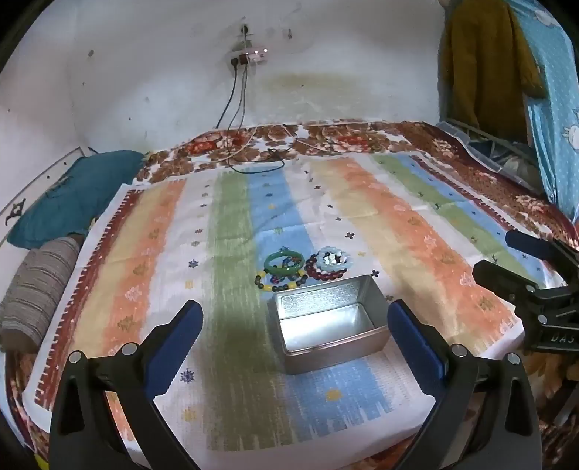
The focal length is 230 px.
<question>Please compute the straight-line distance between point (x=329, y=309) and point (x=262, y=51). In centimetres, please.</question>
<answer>approx. 103.5 centimetres</answer>
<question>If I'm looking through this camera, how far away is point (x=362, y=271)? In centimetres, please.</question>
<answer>approx. 39.4 centimetres</answer>
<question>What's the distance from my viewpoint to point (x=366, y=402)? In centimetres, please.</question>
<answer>approx. 20.6 centimetres</answer>
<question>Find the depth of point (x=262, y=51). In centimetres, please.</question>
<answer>approx. 75.9 centimetres</answer>
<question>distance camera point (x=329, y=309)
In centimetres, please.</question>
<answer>approx. 33.3 centimetres</answer>
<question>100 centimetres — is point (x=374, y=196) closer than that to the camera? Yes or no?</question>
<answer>yes</answer>
